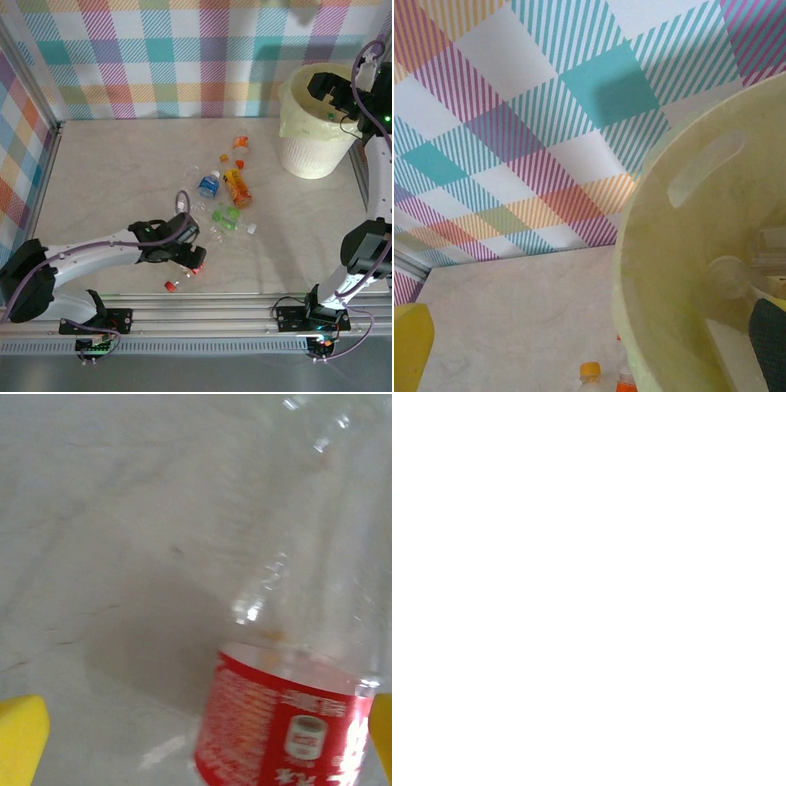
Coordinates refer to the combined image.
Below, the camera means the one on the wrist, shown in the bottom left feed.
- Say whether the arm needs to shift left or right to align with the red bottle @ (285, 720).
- right
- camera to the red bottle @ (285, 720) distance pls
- about 9.9 cm
